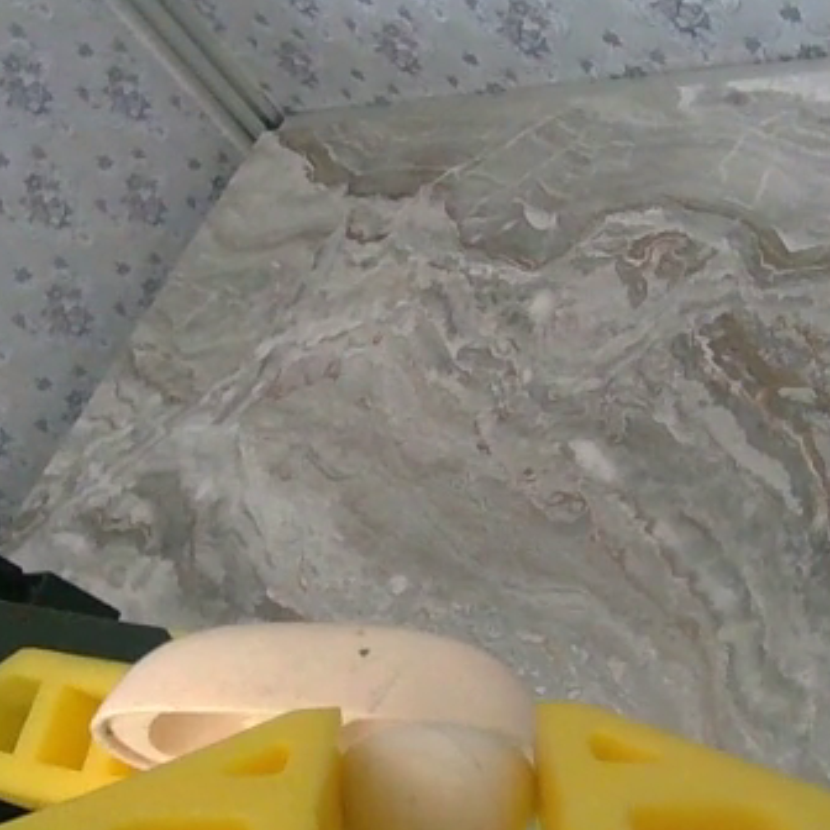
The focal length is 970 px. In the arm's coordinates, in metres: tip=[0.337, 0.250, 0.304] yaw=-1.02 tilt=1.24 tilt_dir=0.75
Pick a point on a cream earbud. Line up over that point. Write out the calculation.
Cream earbud: pixel (435, 796)
Where the gripper would land: (442, 753)
Offset right in the picture ~ 0.003 m
Offset up in the picture ~ -0.008 m
Picture right, in the arm's axes = (cos(yaw), sin(yaw)) = (cos(-1.02), sin(-1.02)) = (0.523, -0.852)
Picture up, in the arm's axes = (-sin(yaw), cos(yaw)) = (0.852, 0.523)
Move = offset right * picture right + offset up * picture up = 0.003 * (0.523, -0.852) + (-0.008) * (0.852, 0.523) = (-0.005, -0.007) m
Goal = tip + move = (0.337, 0.250) + (-0.005, -0.007) = (0.332, 0.243) m
Length of the move = sqrt((-0.005)**2 + (-0.007)**2) = 0.009 m
Lined up before moving (within 0.02 m)? 0.009 < 0.02, so yes
